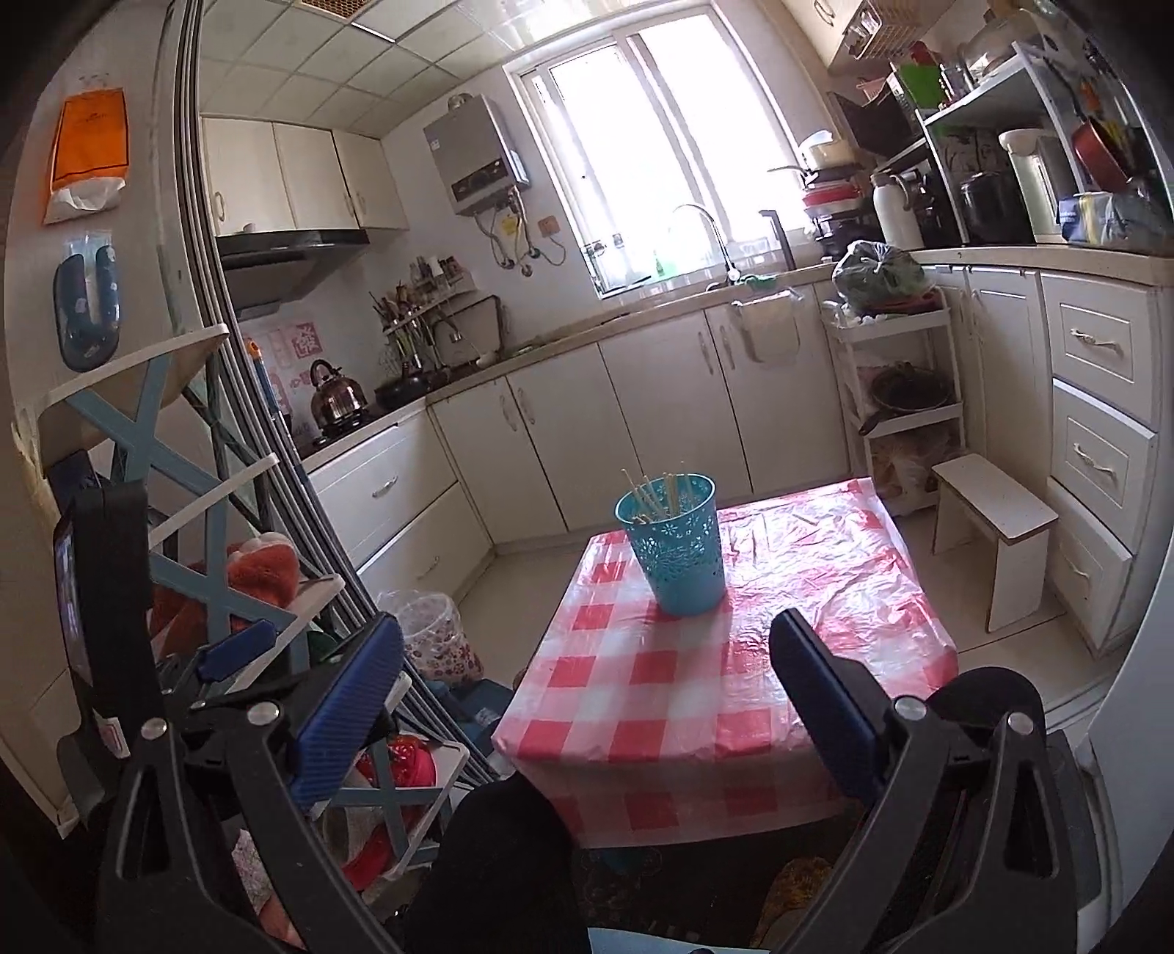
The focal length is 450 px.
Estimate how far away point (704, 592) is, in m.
0.569
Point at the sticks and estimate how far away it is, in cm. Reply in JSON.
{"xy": [667, 499], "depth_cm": 62.8}
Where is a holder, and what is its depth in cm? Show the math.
Location: (678, 551)
Edge pixels: (639, 562), (719, 533)
Size in the image = sqrt((719 - 639)^2 + (562 - 533)^2) = 85 px
True size ≈ 10.7 cm
Depth = focal length * true size / size in the image = 450 * 10.7 / 85 = 56.6 cm
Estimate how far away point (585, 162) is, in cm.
168.6
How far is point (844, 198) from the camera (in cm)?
114.0
